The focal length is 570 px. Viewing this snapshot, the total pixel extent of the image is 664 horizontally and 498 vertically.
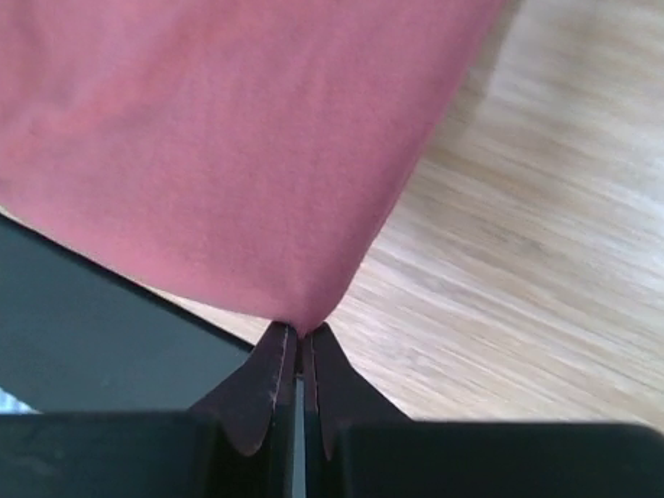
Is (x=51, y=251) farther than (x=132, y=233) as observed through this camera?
Yes

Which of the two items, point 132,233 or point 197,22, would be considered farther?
point 132,233

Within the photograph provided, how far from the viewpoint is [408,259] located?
0.726 feet

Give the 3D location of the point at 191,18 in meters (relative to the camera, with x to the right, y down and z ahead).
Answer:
(-0.050, -0.082, 0.202)

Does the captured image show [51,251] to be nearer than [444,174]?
No

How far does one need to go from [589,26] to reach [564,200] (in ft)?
0.181

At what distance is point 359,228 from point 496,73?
0.070m

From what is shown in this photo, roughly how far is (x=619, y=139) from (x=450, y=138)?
5.4 centimetres

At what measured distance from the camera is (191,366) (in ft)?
0.893

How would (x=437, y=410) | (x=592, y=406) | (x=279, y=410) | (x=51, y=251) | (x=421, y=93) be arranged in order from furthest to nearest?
1. (x=51, y=251)
2. (x=437, y=410)
3. (x=592, y=406)
4. (x=421, y=93)
5. (x=279, y=410)

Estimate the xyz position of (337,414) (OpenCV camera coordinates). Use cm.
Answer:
(0.1, 2.4, 8.2)

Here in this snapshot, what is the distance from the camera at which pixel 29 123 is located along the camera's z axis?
22.4 centimetres

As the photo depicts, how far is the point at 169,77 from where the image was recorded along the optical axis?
0.690ft

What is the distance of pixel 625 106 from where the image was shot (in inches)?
7.16

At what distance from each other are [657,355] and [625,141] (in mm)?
76

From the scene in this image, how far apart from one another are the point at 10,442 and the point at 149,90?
20.0 cm

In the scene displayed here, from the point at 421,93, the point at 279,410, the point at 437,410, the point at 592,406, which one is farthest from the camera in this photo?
the point at 437,410

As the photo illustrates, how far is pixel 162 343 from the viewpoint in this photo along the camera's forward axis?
27.5cm

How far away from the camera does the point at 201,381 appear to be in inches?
10.73

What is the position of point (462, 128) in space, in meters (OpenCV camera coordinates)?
(0.045, -0.042, 0.200)

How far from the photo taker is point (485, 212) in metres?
0.206

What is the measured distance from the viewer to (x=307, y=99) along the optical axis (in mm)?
200

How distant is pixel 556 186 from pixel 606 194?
0.053 ft
